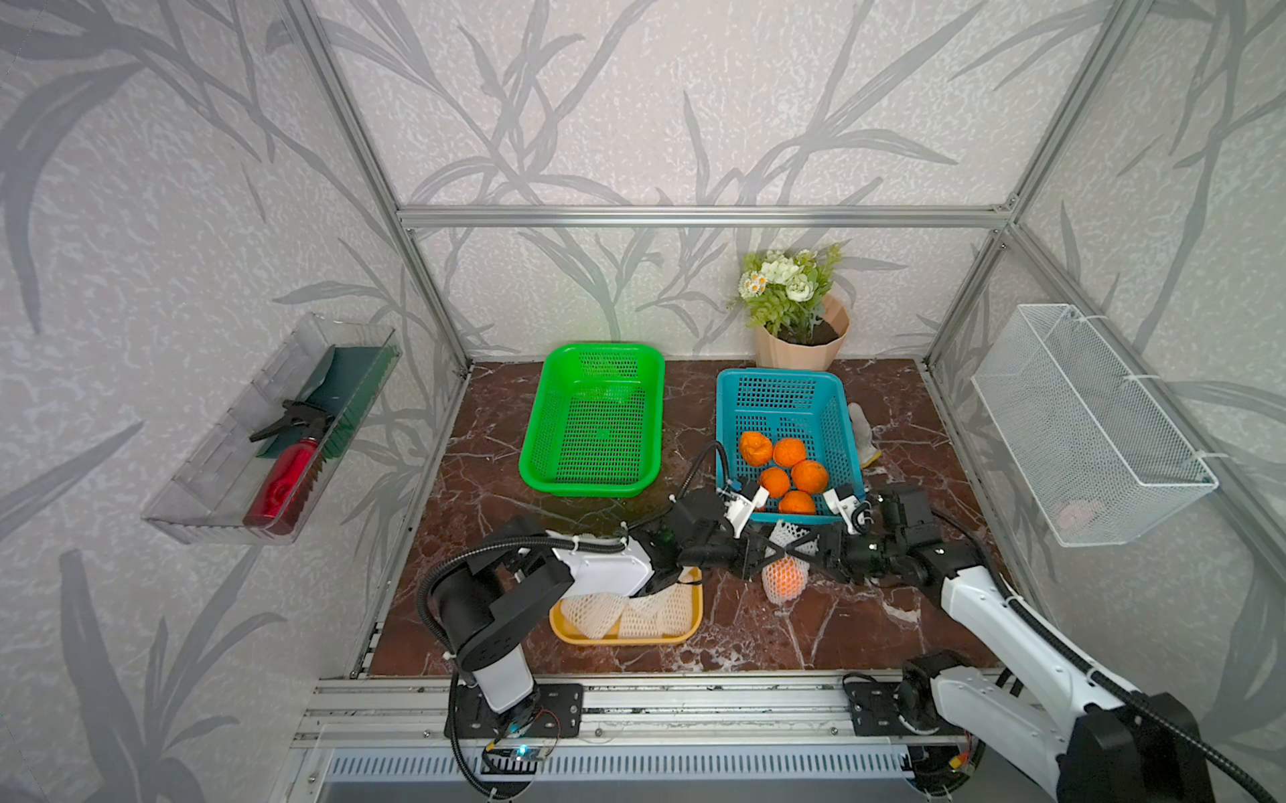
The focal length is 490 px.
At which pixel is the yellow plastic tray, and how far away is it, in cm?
(561, 623), 82.1 cm
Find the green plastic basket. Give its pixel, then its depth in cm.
(593, 423), 109.3 cm
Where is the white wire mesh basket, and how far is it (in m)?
(1094, 444), 0.646 m
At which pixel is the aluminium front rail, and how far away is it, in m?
(723, 710), 0.765 m
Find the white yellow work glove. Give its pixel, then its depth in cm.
(868, 452), 104.7 cm
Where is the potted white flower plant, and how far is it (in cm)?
(789, 308), 93.6 cm
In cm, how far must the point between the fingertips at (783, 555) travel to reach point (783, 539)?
2.8
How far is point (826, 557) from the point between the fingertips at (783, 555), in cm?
8.5
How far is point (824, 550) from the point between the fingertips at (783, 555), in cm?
8.8
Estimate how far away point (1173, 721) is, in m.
0.40
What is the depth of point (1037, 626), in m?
0.50
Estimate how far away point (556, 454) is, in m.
1.04
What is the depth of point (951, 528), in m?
0.95
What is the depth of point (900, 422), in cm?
111.1
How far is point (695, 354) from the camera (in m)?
1.26
